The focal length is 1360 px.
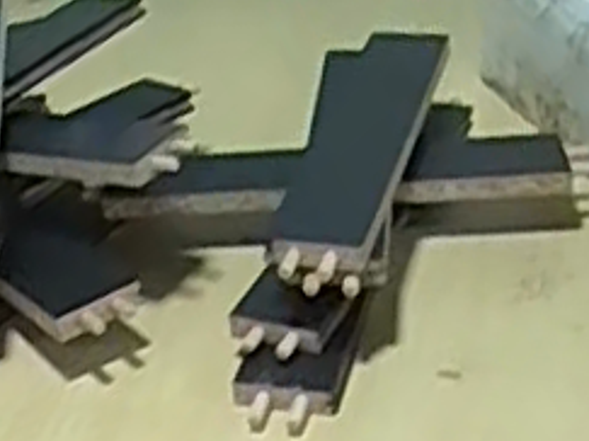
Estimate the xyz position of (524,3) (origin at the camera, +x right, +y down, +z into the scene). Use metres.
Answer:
(0.159, -0.151, 0.969)

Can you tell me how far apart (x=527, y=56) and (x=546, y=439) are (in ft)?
1.18

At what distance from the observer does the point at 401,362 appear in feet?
2.49

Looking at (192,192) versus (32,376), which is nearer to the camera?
(32,376)

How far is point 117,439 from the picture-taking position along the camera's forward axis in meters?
0.71

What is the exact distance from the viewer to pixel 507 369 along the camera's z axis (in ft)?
2.45

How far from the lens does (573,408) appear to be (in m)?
0.71

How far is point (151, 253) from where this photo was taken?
882 millimetres

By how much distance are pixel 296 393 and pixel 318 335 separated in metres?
0.04

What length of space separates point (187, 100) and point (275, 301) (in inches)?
8.74

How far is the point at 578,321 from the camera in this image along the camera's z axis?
0.79 metres

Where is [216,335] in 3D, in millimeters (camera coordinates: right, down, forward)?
(-44, 66, 773)

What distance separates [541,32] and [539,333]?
25.5 centimetres

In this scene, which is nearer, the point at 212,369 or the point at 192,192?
the point at 212,369

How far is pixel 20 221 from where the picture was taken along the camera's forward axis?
0.86 metres

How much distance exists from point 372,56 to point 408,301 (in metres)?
0.21

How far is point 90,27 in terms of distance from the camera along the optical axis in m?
0.93

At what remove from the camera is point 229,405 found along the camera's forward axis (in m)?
0.72

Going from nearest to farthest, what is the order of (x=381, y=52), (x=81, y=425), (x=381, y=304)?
(x=81, y=425)
(x=381, y=304)
(x=381, y=52)

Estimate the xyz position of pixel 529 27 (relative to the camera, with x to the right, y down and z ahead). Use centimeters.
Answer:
(16.1, -13.3, 96.2)

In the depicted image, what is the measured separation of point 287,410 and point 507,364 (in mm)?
124

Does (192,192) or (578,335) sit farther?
(192,192)

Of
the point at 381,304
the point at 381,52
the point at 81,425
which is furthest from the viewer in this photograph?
the point at 381,52
